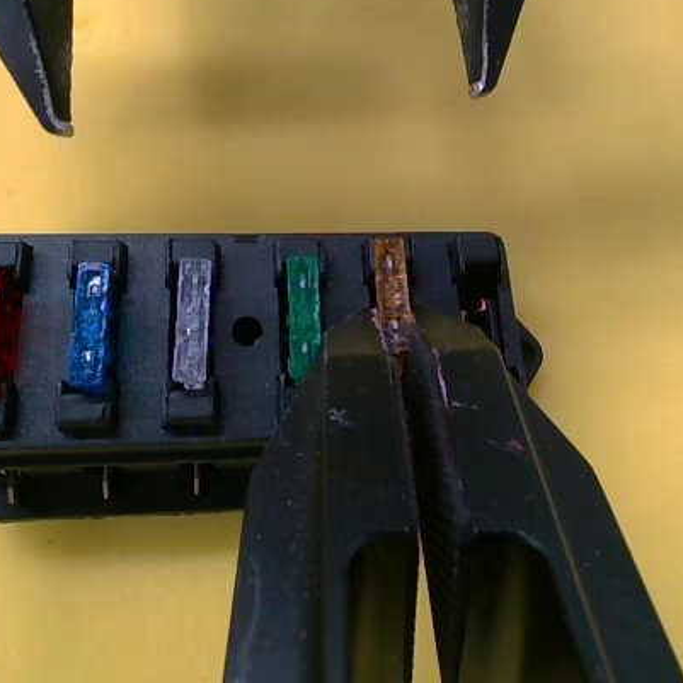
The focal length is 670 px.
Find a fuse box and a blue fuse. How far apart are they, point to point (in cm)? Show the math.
Fuse box: at (116, 375), depth ≈ 9.9 cm
Blue fuse: at (92, 290), depth ≈ 10.0 cm
Difference across the image ≈ 1.3 cm
Depth difference = 10.0 - 9.9 = 0.1 cm
Straight-line distance = √(difference across the image² + depth difference²) = √(1.3² + 0.1²) = 1.3 cm
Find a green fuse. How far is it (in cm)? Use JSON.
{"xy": [302, 269], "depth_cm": 10.5}
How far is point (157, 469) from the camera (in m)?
0.107
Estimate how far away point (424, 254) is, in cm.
11.2
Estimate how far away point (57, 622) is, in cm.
10.9
